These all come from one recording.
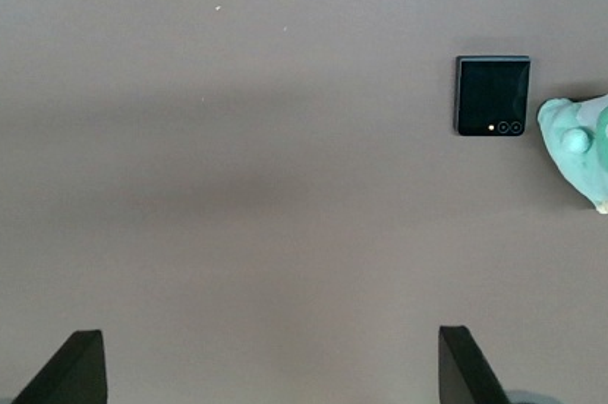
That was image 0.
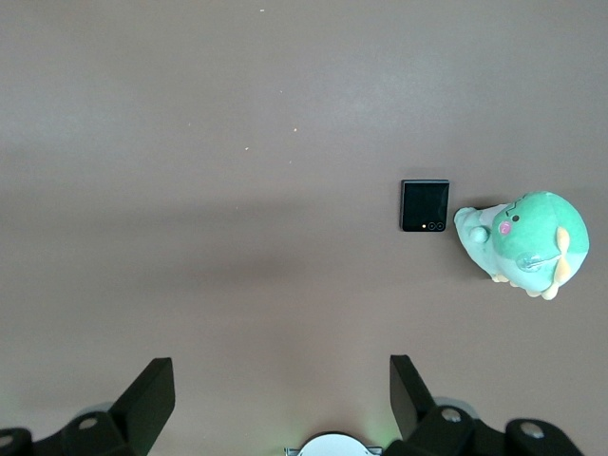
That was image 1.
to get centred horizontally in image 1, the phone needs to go left.
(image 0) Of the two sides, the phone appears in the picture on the right.
